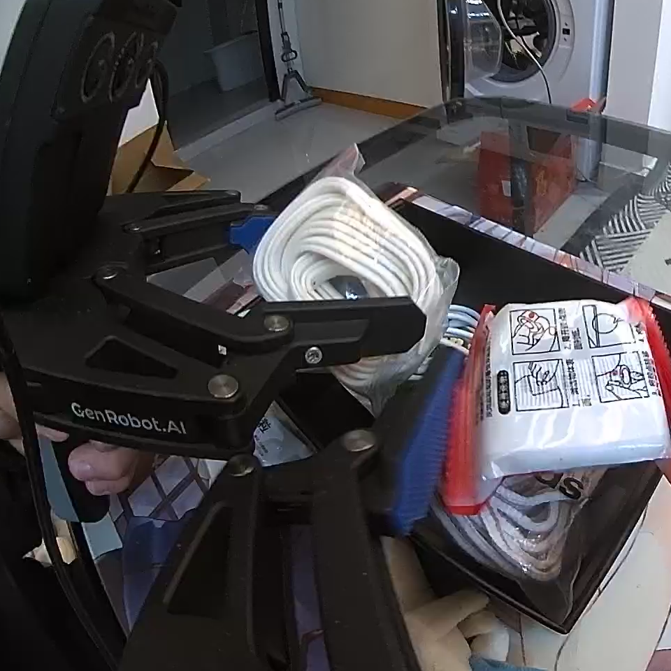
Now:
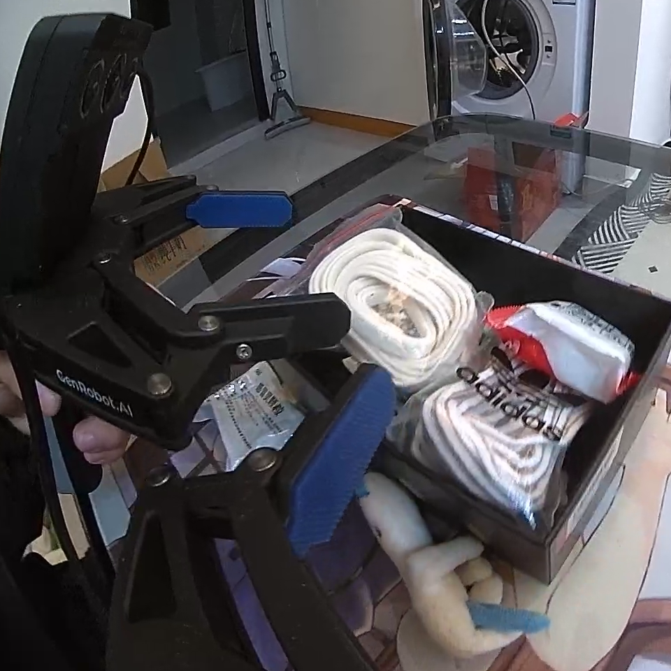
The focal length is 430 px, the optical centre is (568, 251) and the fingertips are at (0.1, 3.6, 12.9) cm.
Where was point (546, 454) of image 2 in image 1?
[562, 514]
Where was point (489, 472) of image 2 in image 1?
[495, 541]
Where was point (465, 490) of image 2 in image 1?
[469, 558]
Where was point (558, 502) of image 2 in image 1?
[579, 557]
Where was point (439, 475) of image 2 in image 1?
[438, 540]
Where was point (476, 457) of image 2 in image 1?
[480, 526]
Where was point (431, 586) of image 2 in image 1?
[430, 647]
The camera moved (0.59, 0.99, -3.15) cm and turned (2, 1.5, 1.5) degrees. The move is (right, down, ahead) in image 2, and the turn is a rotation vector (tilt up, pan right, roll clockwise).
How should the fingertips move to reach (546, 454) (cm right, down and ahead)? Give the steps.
Match in image 1: (562, 514)
Lens distortion: too large to triangulate
Depth by eye ≈ 13.5 cm
Right of the camera ≈ -0.8 cm
Down from the camera ≈ 6.9 cm
Offset = (right, down, depth) - fingertips = (-0.8, 6.9, 13.5) - (0.1, 3.6, 12.9) = (-0.9, 3.3, 0.6) cm
If I closed now, would that point be between the fingertips? no
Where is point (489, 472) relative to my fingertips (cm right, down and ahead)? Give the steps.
Match in image 1: (495, 541)
Lens distortion: too large to triangulate
Depth by eye ≈ 12.0 cm
Right of the camera ≈ -2.5 cm
Down from the camera ≈ 6.9 cm
Offset = (right, down, depth) - fingertips = (-2.5, 6.9, 12.0) - (0.1, 3.6, 12.9) = (-2.6, 3.3, -0.9) cm
If I closed now, would that point be between the fingertips? no
